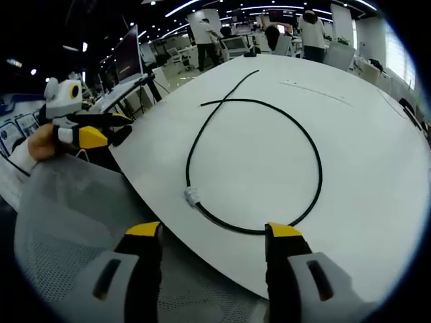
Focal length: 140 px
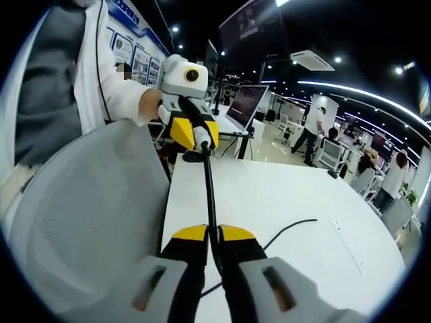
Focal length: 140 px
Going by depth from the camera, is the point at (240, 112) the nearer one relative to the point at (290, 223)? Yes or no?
no
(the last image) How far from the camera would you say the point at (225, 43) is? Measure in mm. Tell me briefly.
Maybe 682 millimetres.
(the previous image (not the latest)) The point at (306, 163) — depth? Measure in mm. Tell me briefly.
Around 222 millimetres.
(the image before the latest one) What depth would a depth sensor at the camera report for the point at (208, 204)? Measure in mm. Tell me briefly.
225 millimetres or so.
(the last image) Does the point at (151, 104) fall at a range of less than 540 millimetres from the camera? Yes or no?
yes
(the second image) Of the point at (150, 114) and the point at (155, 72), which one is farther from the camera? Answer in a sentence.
The point at (155, 72) is the more distant one.
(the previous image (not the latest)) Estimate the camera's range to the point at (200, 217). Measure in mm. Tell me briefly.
About 214 millimetres.
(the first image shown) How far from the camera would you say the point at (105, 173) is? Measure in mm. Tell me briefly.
Looks like 283 millimetres.
